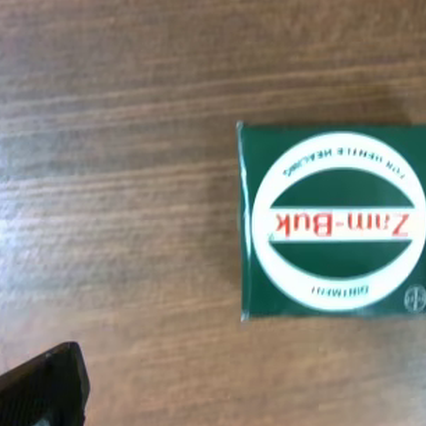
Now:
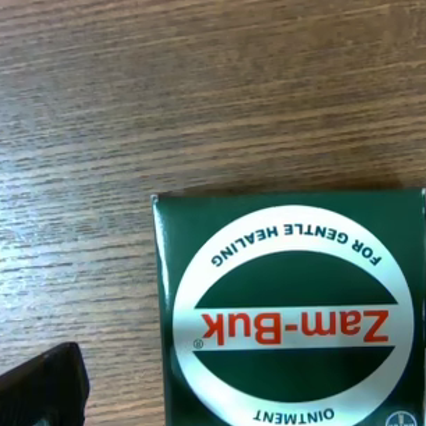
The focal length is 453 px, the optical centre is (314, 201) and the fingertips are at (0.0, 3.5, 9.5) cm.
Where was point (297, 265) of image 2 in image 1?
[345, 178]
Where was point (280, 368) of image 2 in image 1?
[331, 254]
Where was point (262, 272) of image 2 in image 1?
[319, 182]
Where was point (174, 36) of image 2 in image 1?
[239, 4]
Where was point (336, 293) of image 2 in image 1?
[372, 199]
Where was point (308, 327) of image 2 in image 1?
[351, 224]
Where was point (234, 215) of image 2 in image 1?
[300, 138]
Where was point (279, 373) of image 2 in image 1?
[330, 258]
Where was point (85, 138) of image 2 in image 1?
[163, 83]
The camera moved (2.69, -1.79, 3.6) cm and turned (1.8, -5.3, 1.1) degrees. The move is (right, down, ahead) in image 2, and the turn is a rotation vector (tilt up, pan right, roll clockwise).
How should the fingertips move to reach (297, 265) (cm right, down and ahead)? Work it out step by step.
In image 1: (345, 178)
Lens distortion: small
With the camera's turn undone = (345, 178) rotated by (-1.8, 5.3, -1.1) degrees = (387, 191)
Parallax in x = 387 - 297 = 90 px
Pixels from centre = 387 - 314 = 73 px
Depth = (focal length * move right - pixels from centre * move ahead) / parallax = (453 * 2.69 - 73 * 3.6) / 90 = (1218.57 - 262.8) / 90 = 955.77 / 90 = 10.6 cm
Right of the camera = (x - centre x) * depth / focal length = (297 - 314) * 10.6 / 453 = -0.4 cm
Down from the camera = (y - centre y) * depth / focal length = (265 - 201) * 10.6 / 453 = 1.5 cm
From the fingertips = (right, down, depth) - fingertips = (-0.4, 1.5, 10.6) - (0.0, 3.5, 9.5) = (-0.4, -2.0, 1.1) cm
Is that point where the fingertips would close? no
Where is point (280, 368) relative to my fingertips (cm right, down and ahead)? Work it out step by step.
In image 1: (331, 254)
Lens distortion: small
With the camera's turn undone = (331, 254) rotated by (-1.8, 5.3, -1.1) degrees = (375, 268)
Parallax in y = 268 - 368 = -100 px
Pixels from centre = 268 - 201 = 67 px
Depth = (focal length * move down - pixels from centre * move ahead) / parallax = (453 * (-1.79) - 67 * 3.6) / (-100) = (-810.87 - 241.2) / (-100) = -1052.07 / (-100) = 10.5 cm
Right of the camera = (x - centre x) * depth / focal length = (280 - 314) * 10.5 / 453 = -0.8 cm
Down from the camera = (y - centre y) * depth / focal length = (368 - 201) * 10.5 / 453 = 3.9 cm
From the fingertips = (right, down, depth) - fingertips = (-0.8, 3.9, 10.5) - (0.0, 3.5, 9.5) = (-0.8, 0.4, 1.0) cm
Is that point where the fingertips would close? maybe
